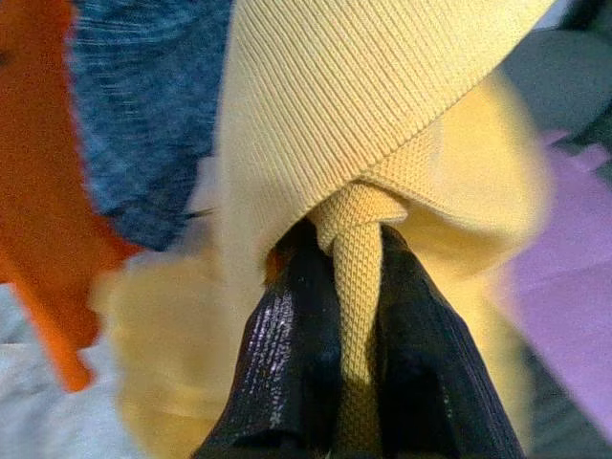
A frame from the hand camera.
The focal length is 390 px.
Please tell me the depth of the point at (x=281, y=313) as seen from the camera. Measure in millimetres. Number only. 62
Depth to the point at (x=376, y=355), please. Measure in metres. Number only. 0.064
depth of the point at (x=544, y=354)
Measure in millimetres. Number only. 408
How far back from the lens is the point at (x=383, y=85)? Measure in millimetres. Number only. 64
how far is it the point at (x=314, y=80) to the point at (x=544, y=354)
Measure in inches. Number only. 17.8
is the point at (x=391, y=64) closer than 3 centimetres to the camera no
